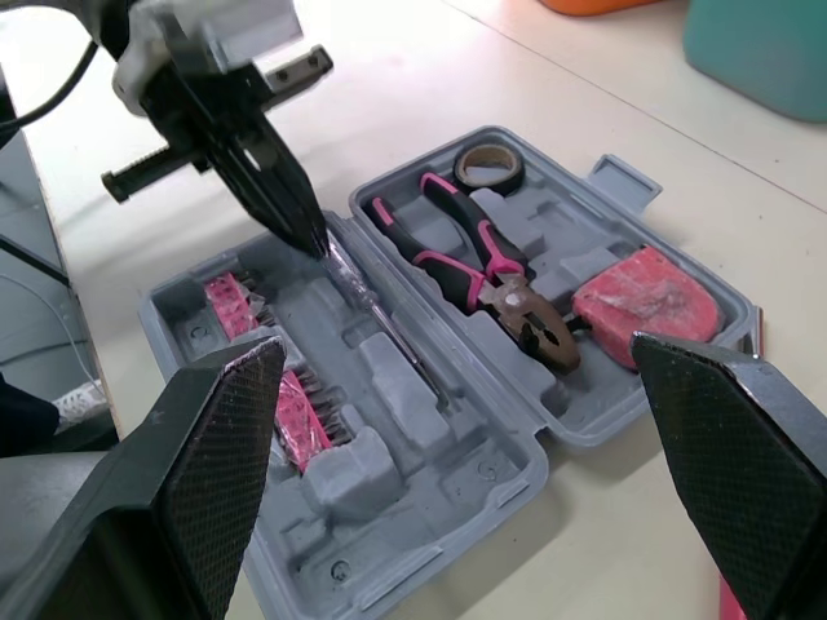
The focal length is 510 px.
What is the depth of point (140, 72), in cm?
21.6
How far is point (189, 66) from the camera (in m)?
0.21
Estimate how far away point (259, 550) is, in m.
0.19
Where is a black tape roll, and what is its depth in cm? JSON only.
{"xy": [495, 158], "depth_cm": 32.5}
